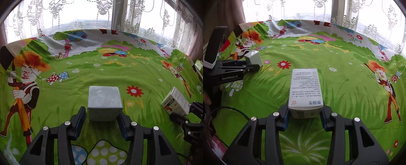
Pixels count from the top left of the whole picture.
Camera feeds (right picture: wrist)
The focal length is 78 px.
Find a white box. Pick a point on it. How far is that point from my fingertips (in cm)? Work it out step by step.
Where the fingertips would meet: at (306, 100), depth ≈ 12.9 cm
White box: at (305, 89), depth ≈ 9.3 cm
Forward = object depth - fingertip depth = 9.3 - 12.9 = -3.6 cm
Right of the fingertips ≈ -0.1 cm
Down from the fingertips ≈ -2.4 cm
Total distance = √(forward² + right² + down²) = √((-3.6)² + (-0.1)² + (-2.4)²) = 4.3 cm
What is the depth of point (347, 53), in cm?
25.2
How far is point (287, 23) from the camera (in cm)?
38.6
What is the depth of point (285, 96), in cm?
13.6
